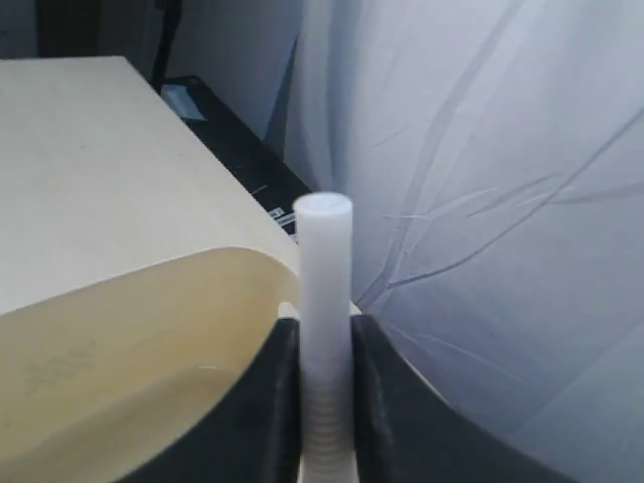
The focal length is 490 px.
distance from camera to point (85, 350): 35cm
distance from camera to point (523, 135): 53cm
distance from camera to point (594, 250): 51cm
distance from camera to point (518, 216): 56cm
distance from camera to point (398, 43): 64cm
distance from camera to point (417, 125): 64cm
